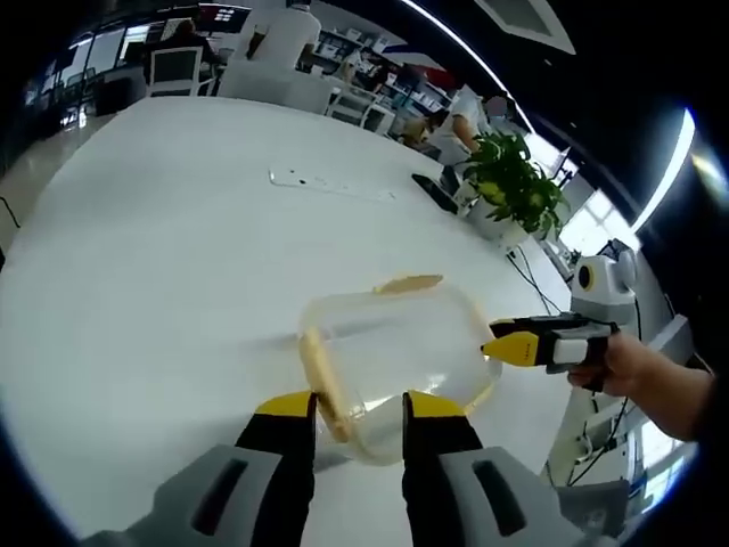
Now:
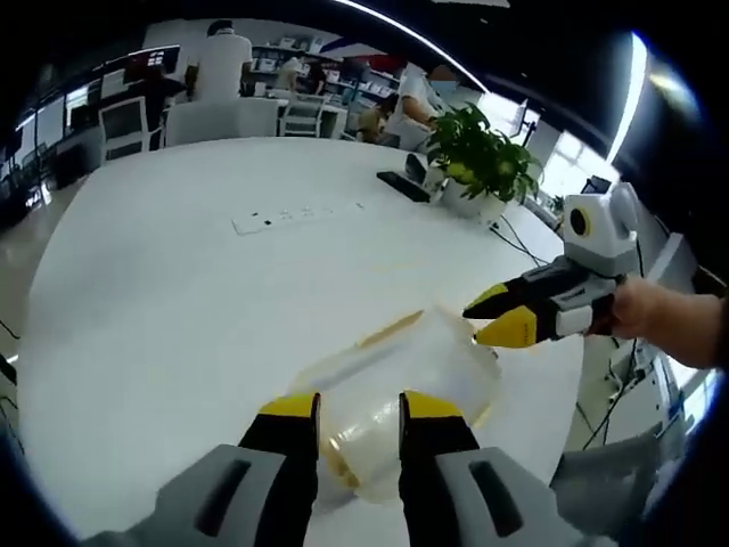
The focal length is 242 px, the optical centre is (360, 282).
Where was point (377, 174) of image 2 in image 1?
[412, 175]
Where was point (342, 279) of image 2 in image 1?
[362, 251]
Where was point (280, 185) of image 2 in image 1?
[320, 156]
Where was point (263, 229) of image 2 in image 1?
[297, 186]
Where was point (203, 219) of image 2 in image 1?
[239, 163]
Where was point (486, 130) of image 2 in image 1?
[526, 161]
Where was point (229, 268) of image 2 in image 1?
[254, 209]
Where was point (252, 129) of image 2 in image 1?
[301, 104]
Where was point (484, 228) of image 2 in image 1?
[502, 253]
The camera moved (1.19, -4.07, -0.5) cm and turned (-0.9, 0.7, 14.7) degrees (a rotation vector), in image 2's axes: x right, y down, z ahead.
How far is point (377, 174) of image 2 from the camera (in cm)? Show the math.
In image 1: (412, 175)
Lens distortion: too large to triangulate
Depth by eye ~ 68.4 cm
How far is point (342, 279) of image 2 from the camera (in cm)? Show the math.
In image 1: (362, 251)
Lens distortion: small
Without the rotation = (362, 251) rotated by (0.9, -0.7, -14.7) degrees = (351, 248)
Disparity in y = 248 - 279 = -31 px
Pixels from centre = 248 - 282 = -34 px
Depth = (focal length * move down - pixels from centre * move ahead) / disparity = (242 * (-4.07) - (-34) * (-0.5)) / (-31) = (-984.94 - 17) / (-31) = -1001.94 / (-31) = 32.3 cm
